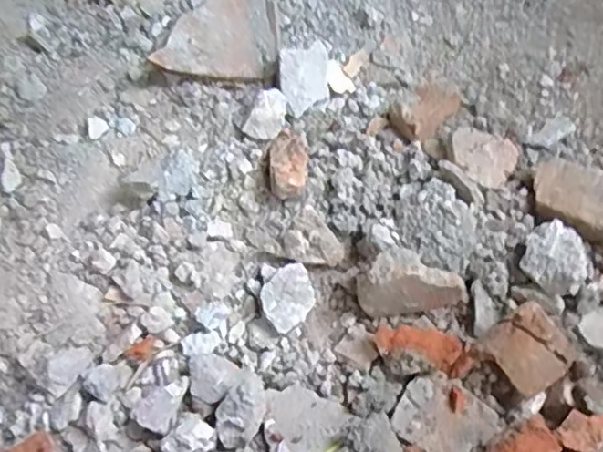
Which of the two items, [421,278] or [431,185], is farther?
[431,185]

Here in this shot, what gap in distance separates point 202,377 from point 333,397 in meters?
0.15

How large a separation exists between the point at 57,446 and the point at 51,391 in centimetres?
6.3

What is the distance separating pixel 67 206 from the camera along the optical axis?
81.1 centimetres

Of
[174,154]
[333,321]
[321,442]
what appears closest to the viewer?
[321,442]

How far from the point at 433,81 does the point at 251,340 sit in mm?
450

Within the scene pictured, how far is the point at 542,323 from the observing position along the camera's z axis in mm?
683

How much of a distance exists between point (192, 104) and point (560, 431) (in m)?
0.63

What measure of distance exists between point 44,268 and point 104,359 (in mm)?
146

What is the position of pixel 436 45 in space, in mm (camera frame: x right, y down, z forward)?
(205, -275, 928)

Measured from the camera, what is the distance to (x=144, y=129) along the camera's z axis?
2.847 feet

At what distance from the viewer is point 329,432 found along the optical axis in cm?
68.2

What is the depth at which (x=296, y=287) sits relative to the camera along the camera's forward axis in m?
0.74

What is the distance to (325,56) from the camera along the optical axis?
900 mm

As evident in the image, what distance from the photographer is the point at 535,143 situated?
82.1cm

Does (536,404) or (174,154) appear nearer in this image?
(536,404)

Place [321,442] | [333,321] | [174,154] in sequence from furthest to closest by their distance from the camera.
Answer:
[174,154] > [333,321] > [321,442]

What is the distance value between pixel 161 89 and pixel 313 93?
0.725 feet

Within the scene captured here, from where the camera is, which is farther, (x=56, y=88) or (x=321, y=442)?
(x=56, y=88)

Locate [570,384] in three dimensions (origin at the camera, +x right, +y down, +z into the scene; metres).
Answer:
(0.301, 0.177, 0.683)

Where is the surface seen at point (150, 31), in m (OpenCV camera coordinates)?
(-0.228, -0.295, 0.924)

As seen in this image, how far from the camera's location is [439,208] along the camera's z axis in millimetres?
746

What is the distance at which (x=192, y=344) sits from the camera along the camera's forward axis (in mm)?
741
